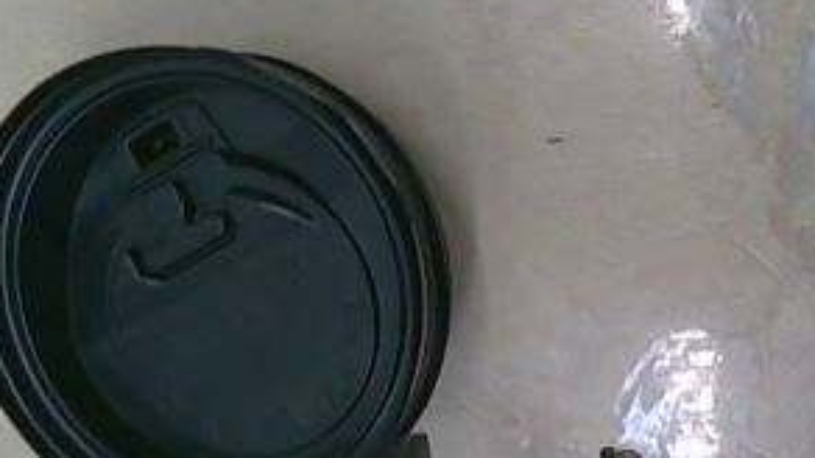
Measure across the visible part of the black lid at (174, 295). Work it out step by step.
Physical size ≈ 9.2 cm
Edge pixels: (15, 418), (385, 134)
Size in the image = √((385 − 15)² + (418 − 134)²) = 466 px
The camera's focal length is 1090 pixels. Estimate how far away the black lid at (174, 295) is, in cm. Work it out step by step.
Distance from the camera = focal length × physical size ÷ size in the image = 1090 × 9.2 ÷ 466 = 21.5 cm
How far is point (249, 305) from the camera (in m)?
0.212
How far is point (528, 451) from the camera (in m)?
0.236
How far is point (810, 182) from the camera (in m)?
0.211
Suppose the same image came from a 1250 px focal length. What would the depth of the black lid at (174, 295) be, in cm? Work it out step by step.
Distance from the camera = focal length × physical size ÷ size in the image = 1250 × 9.2 ÷ 466 = 24.7 cm
